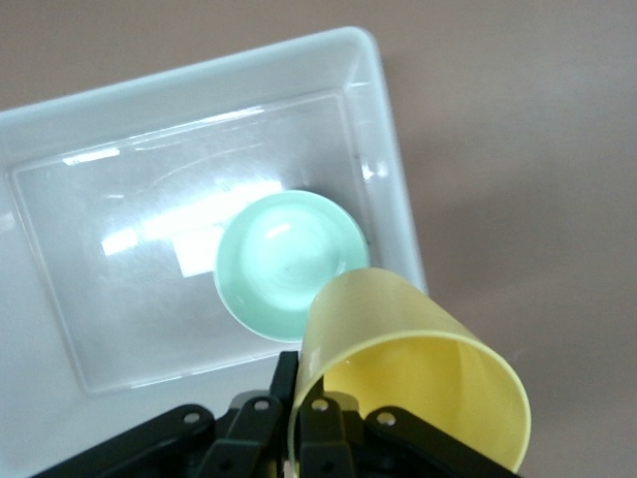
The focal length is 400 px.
1. Pick the farther one: the box @ 397,200 or pixel 190,375.
Pixel 190,375 is the farther one.
2. Taking depth into account, what's the distance between the bowl @ 286,261 and the box @ 397,200? [inches] Roughly is fine.
Approximately 5 inches.
3. is the bowl @ 286,261 behind the cup @ 416,371 depth-wise
Write 1 for yes and 0 for no.
1
4. How far from the camera would you say pixel 485,134 is? [inches] Roughly is fine.
Approximately 13 inches.
5. What's the as-the-crow-flies distance from pixel 190,375 to the cup @ 416,371? [inches] Roughly is fine.
roughly 10 inches
6. How far off is pixel 317,167 from pixel 485,134? [inches] Roughly is fine.
Best guess: 6 inches.
